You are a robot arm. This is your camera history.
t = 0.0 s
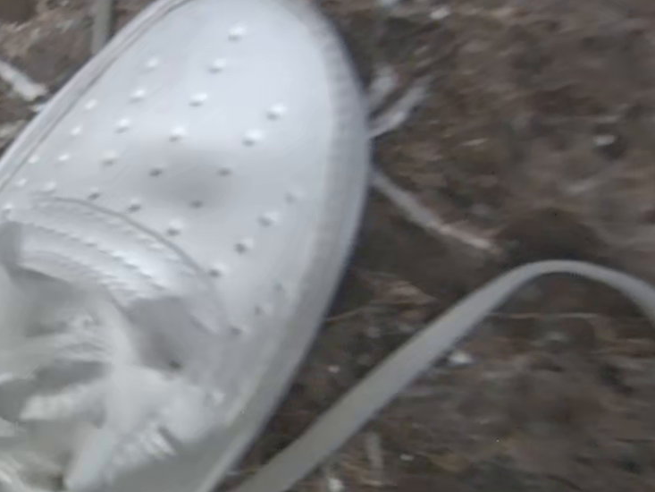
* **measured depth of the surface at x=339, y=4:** 19.5cm.
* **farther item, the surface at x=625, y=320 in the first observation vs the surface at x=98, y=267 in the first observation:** The surface at x=625, y=320 in the first observation.
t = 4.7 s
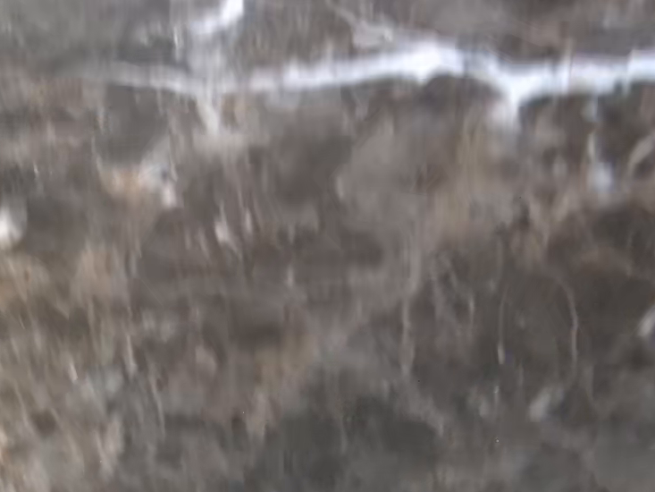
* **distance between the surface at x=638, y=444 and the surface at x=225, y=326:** 11.5cm.
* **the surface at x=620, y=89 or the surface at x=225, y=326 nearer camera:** The surface at x=225, y=326.
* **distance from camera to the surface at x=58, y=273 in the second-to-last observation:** 10.8cm.
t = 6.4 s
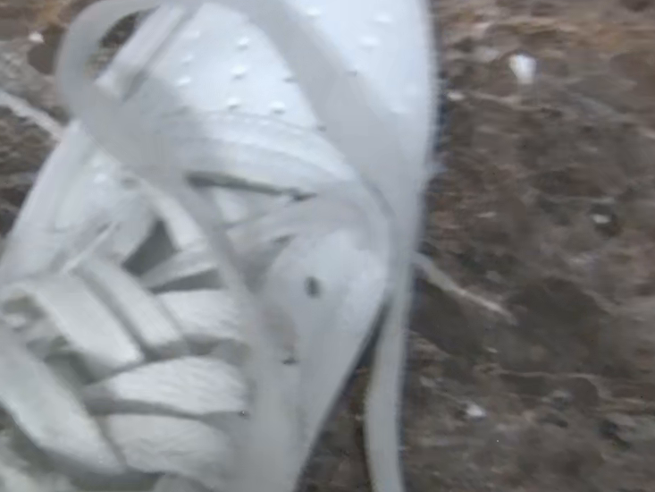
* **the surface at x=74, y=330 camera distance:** 9.1cm.
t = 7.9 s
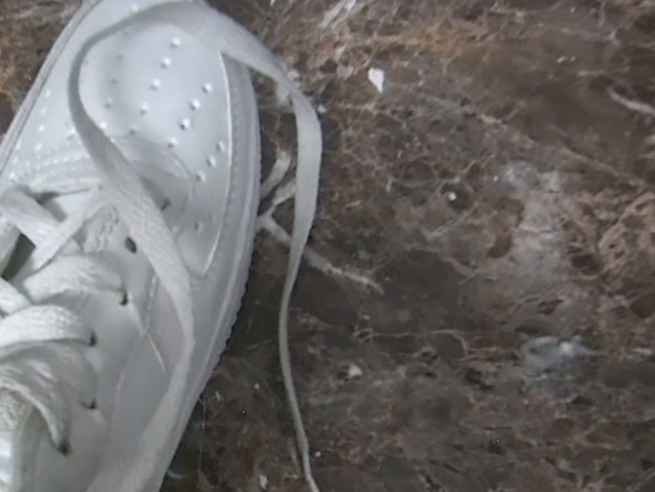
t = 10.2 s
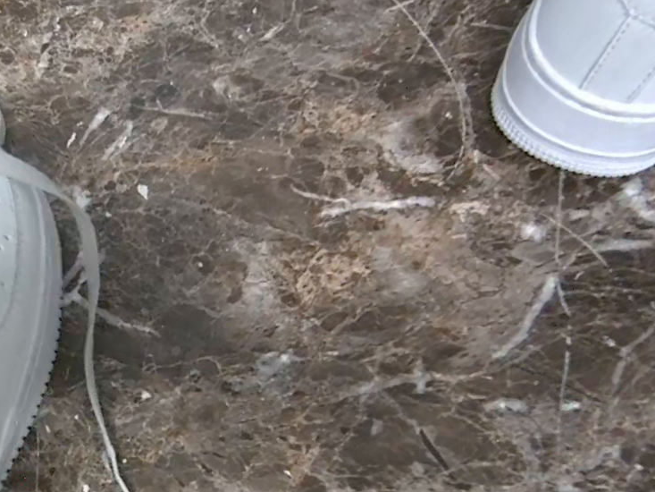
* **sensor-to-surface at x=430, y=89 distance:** 32.8cm.
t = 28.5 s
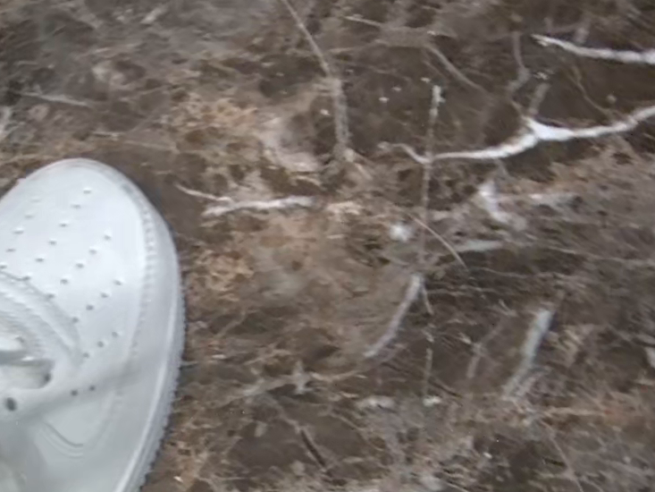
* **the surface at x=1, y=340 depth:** 17.4cm.
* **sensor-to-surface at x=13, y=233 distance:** 19.2cm.
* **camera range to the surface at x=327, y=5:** 33.2cm.
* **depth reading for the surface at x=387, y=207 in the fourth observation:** 22.5cm.
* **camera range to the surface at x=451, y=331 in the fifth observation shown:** 27.3cm.
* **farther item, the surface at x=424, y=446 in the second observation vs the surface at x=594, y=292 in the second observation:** The surface at x=594, y=292 in the second observation.
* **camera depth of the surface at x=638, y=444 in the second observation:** 19.1cm.
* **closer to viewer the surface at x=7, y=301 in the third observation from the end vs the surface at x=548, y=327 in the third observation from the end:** The surface at x=7, y=301 in the third observation from the end.
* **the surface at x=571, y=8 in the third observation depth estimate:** 22.4cm.
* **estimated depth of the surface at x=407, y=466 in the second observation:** 17.7cm.
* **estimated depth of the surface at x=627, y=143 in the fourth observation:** 23.4cm.
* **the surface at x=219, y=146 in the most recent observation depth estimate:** 28.8cm.
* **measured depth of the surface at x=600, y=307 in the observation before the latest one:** 28.5cm.
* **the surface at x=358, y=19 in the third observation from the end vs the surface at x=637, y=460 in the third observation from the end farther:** The surface at x=358, y=19 in the third observation from the end.
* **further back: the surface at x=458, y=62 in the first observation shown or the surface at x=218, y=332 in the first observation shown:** The surface at x=458, y=62 in the first observation shown.
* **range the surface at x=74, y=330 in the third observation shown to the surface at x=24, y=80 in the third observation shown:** 13.6cm.
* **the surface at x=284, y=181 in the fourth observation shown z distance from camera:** 22.7cm.
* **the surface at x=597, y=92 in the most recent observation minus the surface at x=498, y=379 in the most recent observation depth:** 6.8cm.
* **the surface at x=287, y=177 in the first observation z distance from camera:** 13.4cm.
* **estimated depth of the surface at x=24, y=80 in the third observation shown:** 19.4cm.
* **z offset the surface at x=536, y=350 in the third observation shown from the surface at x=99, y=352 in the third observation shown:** 10.6cm.
